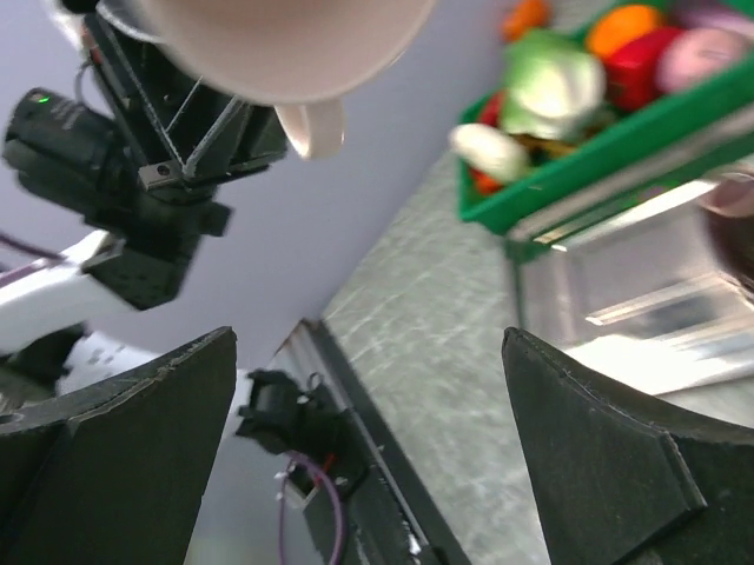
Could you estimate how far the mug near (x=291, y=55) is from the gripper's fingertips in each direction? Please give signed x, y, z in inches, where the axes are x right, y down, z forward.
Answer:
[-0.8, -3.2, -0.7]
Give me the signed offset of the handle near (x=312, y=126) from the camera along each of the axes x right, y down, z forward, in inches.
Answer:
[-0.9, -2.0, 6.0]
